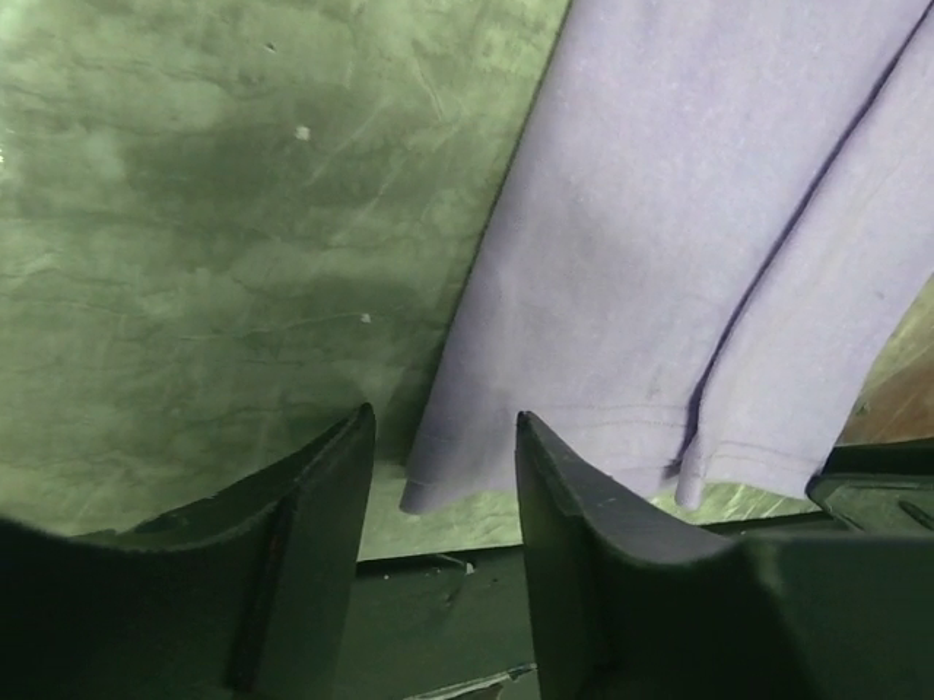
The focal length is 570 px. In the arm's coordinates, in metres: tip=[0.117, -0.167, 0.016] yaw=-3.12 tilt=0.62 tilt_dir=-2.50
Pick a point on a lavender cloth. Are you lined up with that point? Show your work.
Lavender cloth: at (689, 120)
Spot straight below the gripper: (427, 404)
Gap right in the picture: about 0.079 m
Gap up in the picture: about 0.067 m
Picture right, in the arm's axes = (cos(yaw), sin(yaw)) = (cos(-3.12), sin(-3.12)) = (-1.000, -0.022)
Picture up, in the arm's axes = (-sin(yaw), cos(yaw)) = (0.022, -1.000)
Move = gap right * picture right + gap up * picture up = 0.079 * (-1.000, -0.022) + 0.067 * (0.022, -1.000) = (-0.078, -0.069) m
Goal = tip + move = (0.117, -0.167) + (-0.078, -0.069) = (0.039, -0.236) m
Distance to move = sqrt((-0.078)^2 + (-0.069)^2) = 0.104 m
Lined up (within 0.02 m)? 0.104 >= 0.02, so no
